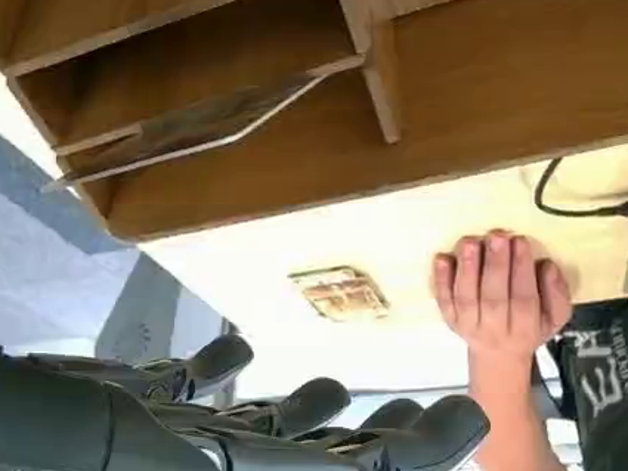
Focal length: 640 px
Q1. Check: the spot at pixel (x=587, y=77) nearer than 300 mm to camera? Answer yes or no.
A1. yes

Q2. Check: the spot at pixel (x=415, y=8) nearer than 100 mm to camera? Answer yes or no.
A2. no

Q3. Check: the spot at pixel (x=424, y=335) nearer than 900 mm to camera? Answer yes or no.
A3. yes

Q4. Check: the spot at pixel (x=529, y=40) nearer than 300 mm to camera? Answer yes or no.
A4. yes

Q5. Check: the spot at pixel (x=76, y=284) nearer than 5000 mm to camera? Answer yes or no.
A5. yes

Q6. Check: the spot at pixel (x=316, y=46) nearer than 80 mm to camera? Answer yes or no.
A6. no

